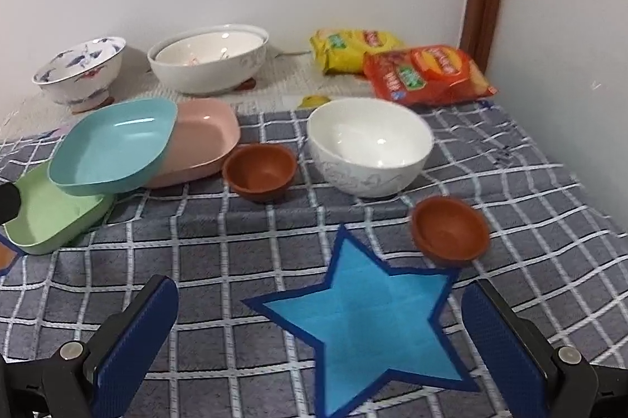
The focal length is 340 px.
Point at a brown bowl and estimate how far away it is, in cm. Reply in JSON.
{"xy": [450, 231], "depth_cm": 29.3}
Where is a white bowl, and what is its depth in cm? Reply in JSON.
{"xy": [369, 146], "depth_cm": 36.5}
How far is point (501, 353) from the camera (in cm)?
7.6
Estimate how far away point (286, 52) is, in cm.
63.2
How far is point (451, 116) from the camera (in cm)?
46.5
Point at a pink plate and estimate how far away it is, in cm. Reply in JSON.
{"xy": [205, 136], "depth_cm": 39.8}
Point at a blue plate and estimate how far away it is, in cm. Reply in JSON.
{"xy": [112, 151], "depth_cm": 33.0}
